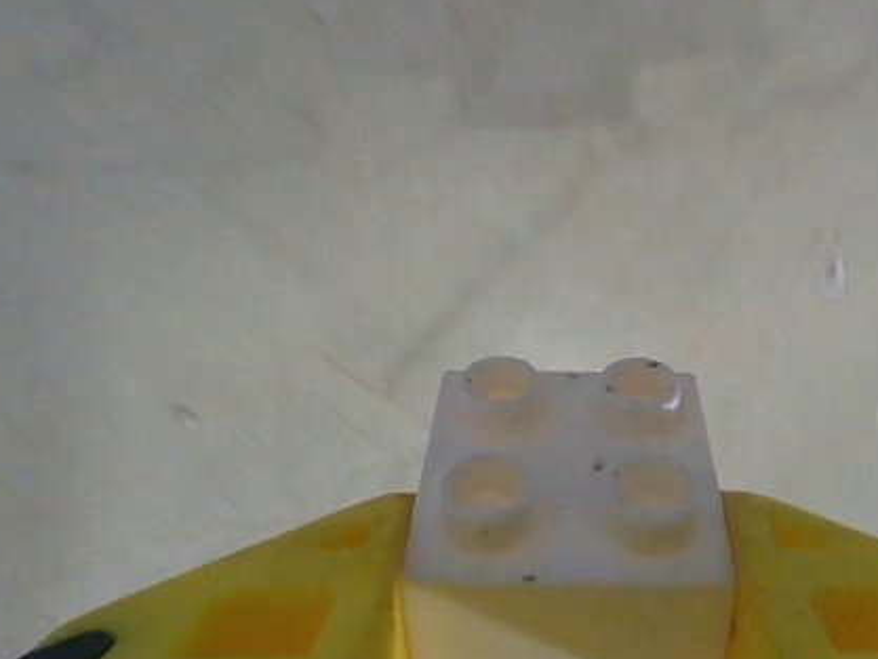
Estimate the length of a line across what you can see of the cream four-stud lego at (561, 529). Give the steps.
Actual size ~ 3.1 cm
Opposite edges: (411, 528), (727, 532)
Size in the image = sqrt((727 - 411)**2 + (532 - 528)**2) = 316 px
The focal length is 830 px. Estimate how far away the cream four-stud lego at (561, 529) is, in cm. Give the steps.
Depth = focal length * actual size / size in the image = 830 * 3.1 / 316 = 8.1 cm
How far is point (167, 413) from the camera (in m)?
0.17
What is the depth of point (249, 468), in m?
0.17
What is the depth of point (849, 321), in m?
0.17
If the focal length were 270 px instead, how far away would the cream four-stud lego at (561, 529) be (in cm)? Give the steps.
Depth = focal length * actual size / size in the image = 270 * 3.1 / 316 = 2.6 cm
